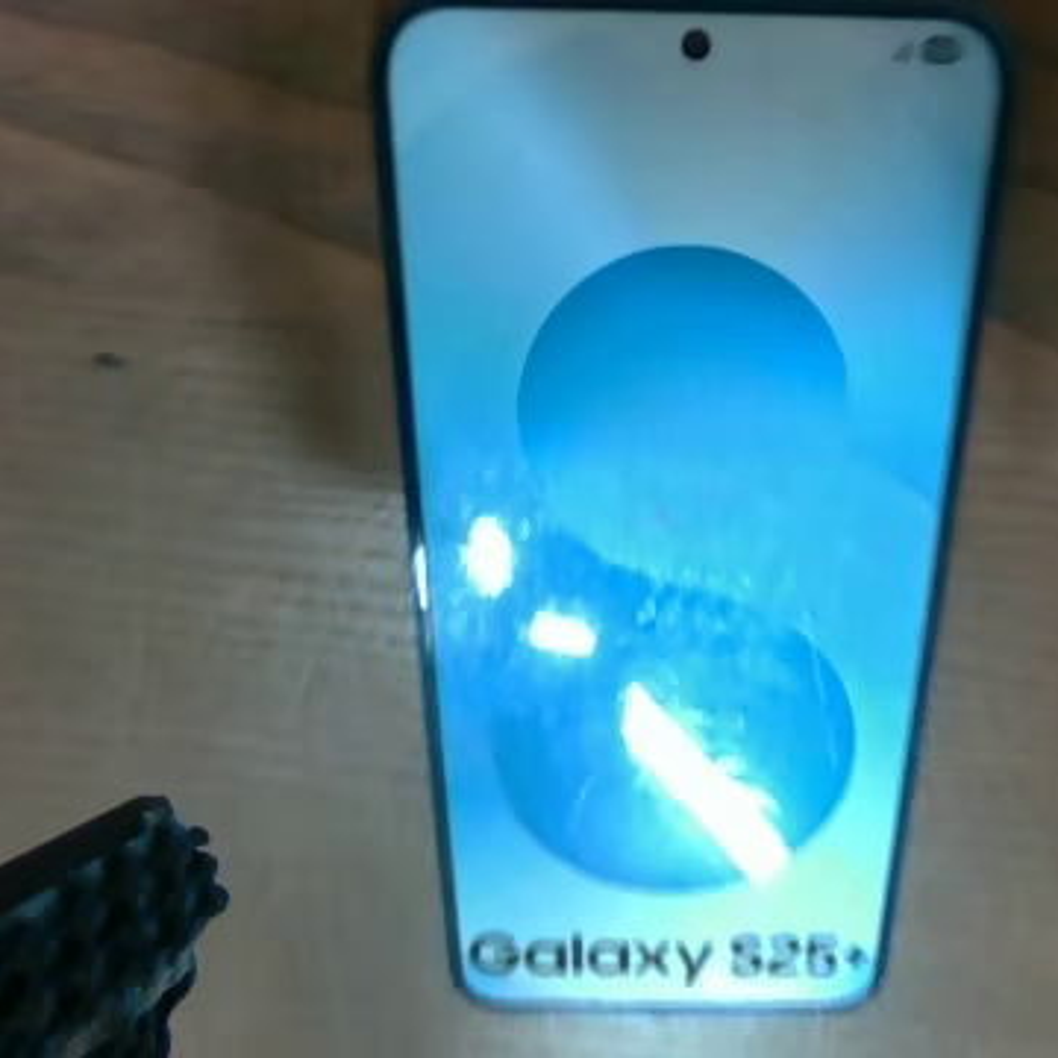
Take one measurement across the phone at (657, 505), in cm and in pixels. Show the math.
Actual size ~ 7.6 cm
Edges: (409, 505), (950, 505)
Size in pixels = 950 - 409 = 541 px
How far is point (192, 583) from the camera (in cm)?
14.1
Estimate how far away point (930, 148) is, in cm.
11.9
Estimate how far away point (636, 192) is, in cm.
11.8
